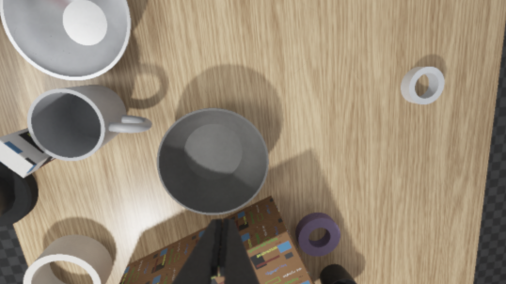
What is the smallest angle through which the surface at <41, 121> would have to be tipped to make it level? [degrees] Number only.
90
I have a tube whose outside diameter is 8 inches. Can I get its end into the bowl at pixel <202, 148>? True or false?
false
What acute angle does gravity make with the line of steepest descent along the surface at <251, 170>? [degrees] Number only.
30
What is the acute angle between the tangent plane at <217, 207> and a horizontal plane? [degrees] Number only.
79
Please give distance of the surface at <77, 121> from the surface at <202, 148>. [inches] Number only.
6
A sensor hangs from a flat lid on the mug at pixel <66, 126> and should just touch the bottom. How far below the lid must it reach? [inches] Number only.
3
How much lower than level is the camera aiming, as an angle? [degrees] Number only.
75
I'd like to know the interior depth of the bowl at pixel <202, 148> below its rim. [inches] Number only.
2
